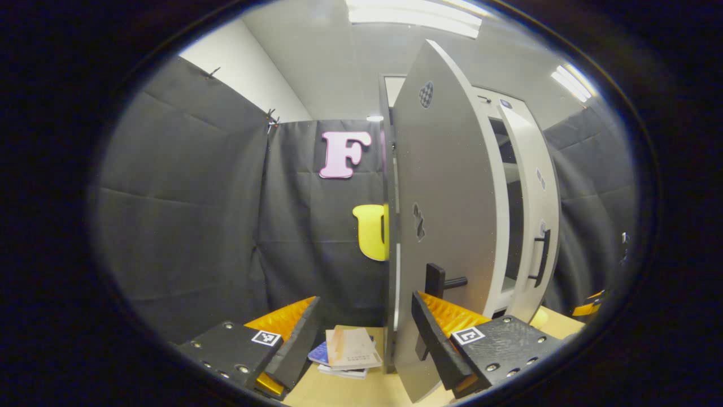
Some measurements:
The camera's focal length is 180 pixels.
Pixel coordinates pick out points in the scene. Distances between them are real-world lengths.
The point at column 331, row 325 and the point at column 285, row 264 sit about 456 mm from each other.
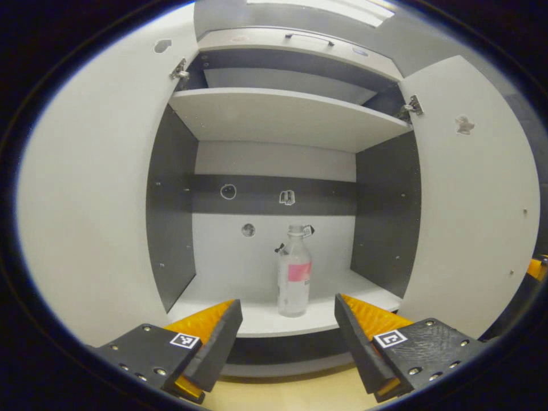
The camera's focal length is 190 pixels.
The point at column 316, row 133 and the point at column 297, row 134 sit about 50 mm from each other.
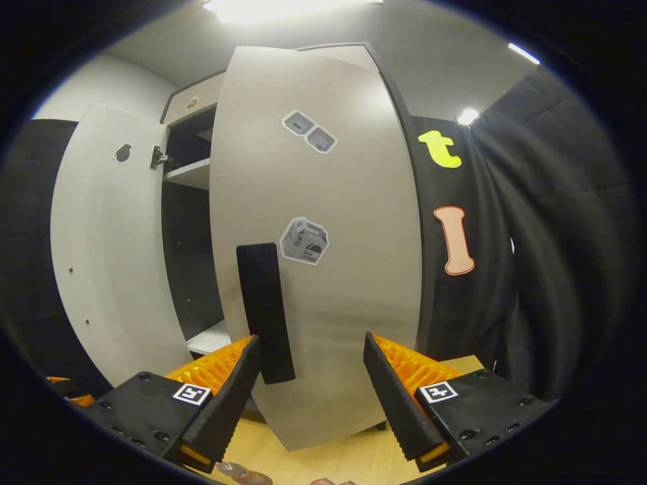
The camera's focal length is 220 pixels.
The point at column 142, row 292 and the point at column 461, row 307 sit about 1055 mm from each other.
